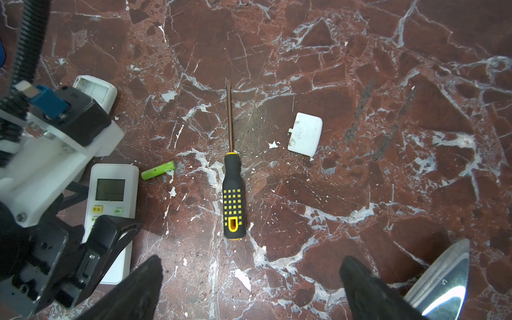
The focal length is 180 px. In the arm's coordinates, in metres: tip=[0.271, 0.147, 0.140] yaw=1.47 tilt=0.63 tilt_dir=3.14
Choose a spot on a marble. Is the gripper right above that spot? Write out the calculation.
Marble: at (399, 69)
Spot straight below the gripper: (255, 222)
Error right in the picture ≈ 0.193 m
Error up in the picture ≈ 0.184 m
Picture right, in the arm's axes = (cos(yaw), sin(yaw)) = (cos(1.47), sin(1.47)) = (0.101, 0.995)
Picture up, in the arm's axes = (-sin(yaw), cos(yaw)) = (-0.995, 0.101)
Move = error right * picture right + error up * picture up = 0.193 * (0.101, 0.995) + 0.184 * (-0.995, 0.101) = (-0.164, 0.211) m
New position = tip + move = (0.271, 0.147) + (-0.164, 0.211) = (0.107, 0.358) m
Distance to move = sqrt((-0.164)^2 + 0.211^2) = 0.267 m
Lined up (within 0.02 m)? 0.267 >= 0.02, so no
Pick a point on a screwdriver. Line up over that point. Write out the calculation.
Screwdriver: at (233, 196)
Spot straight below the gripper: (255, 222)
Error right in the picture ≈ -0.023 m
Error up in the picture ≈ 0.031 m
Picture right, in the arm's axes = (cos(yaw), sin(yaw)) = (cos(1.47), sin(1.47)) = (0.101, 0.995)
Picture up, in the arm's axes = (-sin(yaw), cos(yaw)) = (-0.995, 0.101)
Move = error right * picture right + error up * picture up = -0.023 * (0.101, 0.995) + 0.031 * (-0.995, 0.101) = (-0.033, -0.020) m
New position = tip + move = (0.271, 0.147) + (-0.033, -0.020) = (0.238, 0.127) m
Distance to move = sqrt((-0.033)^2 + (-0.020)^2) = 0.039 m
Lined up before moving (within 0.02 m)? 0.039 >= 0.02, so no
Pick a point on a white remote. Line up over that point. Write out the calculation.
White remote: at (112, 184)
Spot straight below the gripper: (255, 222)
Error right in the picture ≈ -0.173 m
Error up in the picture ≈ 0.045 m
Picture right, in the arm's axes = (cos(yaw), sin(yaw)) = (cos(1.47), sin(1.47)) = (0.101, 0.995)
Picture up, in the arm's axes = (-sin(yaw), cos(yaw)) = (-0.995, 0.101)
Move = error right * picture right + error up * picture up = -0.173 * (0.101, 0.995) + 0.045 * (-0.995, 0.101) = (-0.062, -0.168) m
New position = tip + move = (0.271, 0.147) + (-0.062, -0.168) = (0.209, -0.021) m
Distance to move = sqrt((-0.062)^2 + (-0.168)^2) = 0.179 m
Lined up before moving (within 0.02 m)? 0.179 >= 0.02, so no
